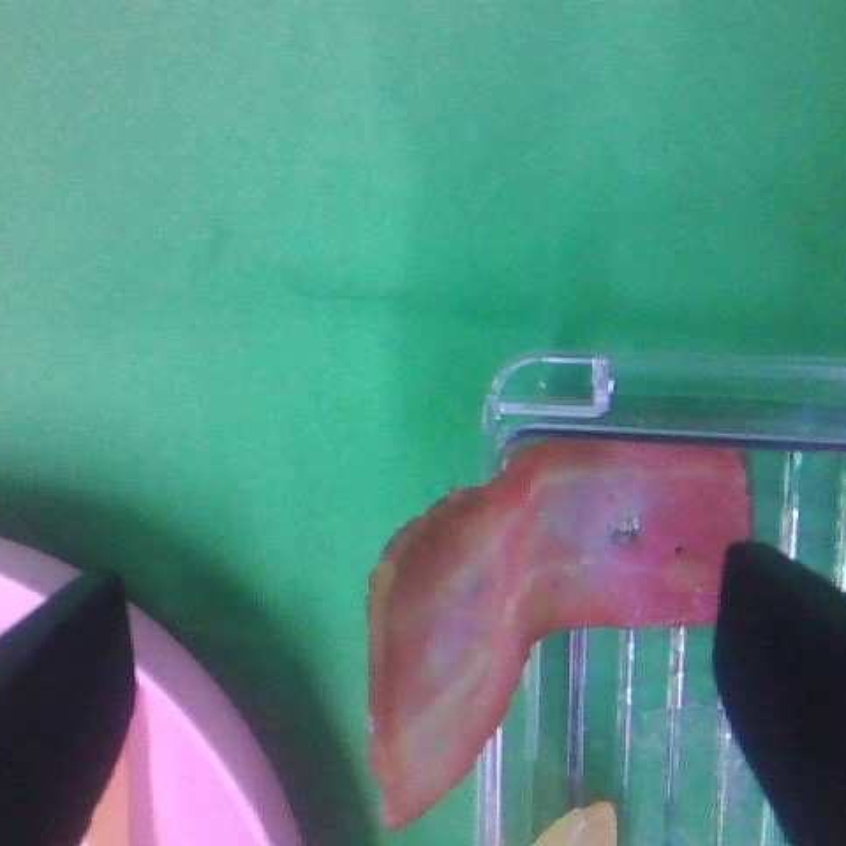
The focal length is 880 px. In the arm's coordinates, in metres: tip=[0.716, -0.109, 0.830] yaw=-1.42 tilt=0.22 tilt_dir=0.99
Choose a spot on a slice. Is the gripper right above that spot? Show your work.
Slice: at (593, 533)
Spot straight below the gripper: (408, 620)
Error right in the image ≈ 0.031 m
Error up in the image ≈ -0.017 m (measured in the arm's xy plane; from this camera angle, the point appears above the landing spot)
Image right, in the arm's axes = (cos(yaw), sin(yaw)) = (cos(-1.42), sin(-1.42)) = (0.150, -0.989)
Image up, in the arm's axes = (-sin(yaw), cos(yaw)) = (0.989, 0.150)
Move = error right × image right + error up × image up = 0.031 × (0.150, -0.989) + (-0.017) × (0.989, 0.150) = (-0.012, -0.033) m
New position = tip + move = (0.716, -0.109) + (-0.012, -0.033) = (0.704, -0.142) m
Distance to move = √((-0.012)² + (-0.033)²) = 0.035 m
Lined up (within 0.02 m)? 0.035 ≥ 0.02, so no
